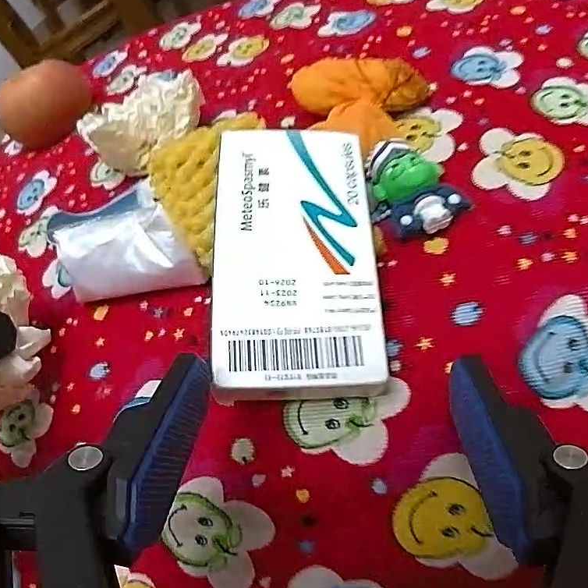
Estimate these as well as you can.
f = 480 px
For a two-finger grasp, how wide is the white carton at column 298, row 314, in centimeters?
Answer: 4.8 centimeters.
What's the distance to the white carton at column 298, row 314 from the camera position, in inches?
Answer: 5.3 inches.
